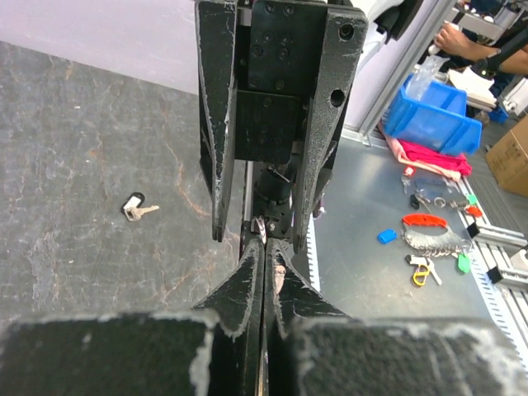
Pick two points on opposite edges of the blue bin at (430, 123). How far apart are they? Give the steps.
Actual span ≈ 22.5 cm
Edges: (392, 101), (481, 132)
Span in the image = √((481 − 392)² + (132 − 101)²) = 94 px
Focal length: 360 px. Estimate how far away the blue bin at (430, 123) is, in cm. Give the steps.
Depth = focal length × actual span / span in the image = 360 × 22.5 / 94 = 86.2 cm
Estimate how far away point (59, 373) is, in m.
0.03
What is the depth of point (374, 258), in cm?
64.0
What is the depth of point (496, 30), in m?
0.93
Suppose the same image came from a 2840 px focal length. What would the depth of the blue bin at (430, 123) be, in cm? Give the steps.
Depth = focal length × actual span / span in the image = 2840 × 22.5 / 94 = 679.8 cm
